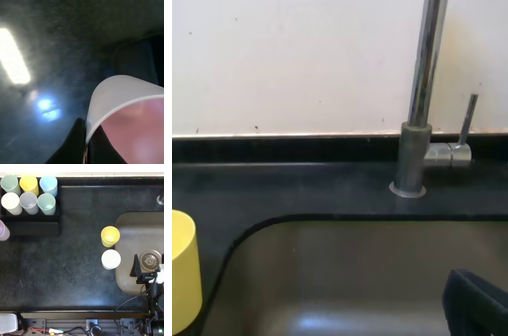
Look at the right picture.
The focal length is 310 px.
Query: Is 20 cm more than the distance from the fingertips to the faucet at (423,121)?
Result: no
